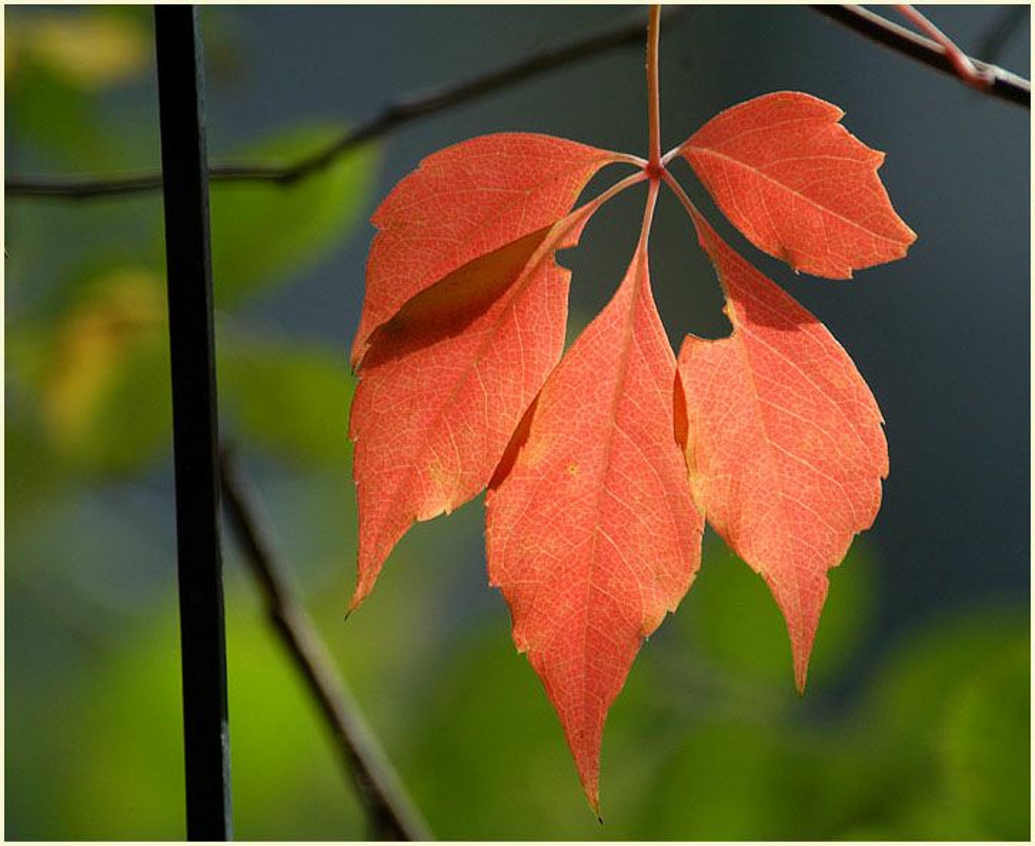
The width across the red leaf at 597,514 works out to 0.029 m.
The vector from the vertical dark pole at 194,423 to the red leaf at 597,514 has a length of 0.061 m.
A ruler laid along the red leaf at 597,514 would read about 0.085 m.
Looking through the camera, the red leaf at 597,514 is about 0.233 m away.
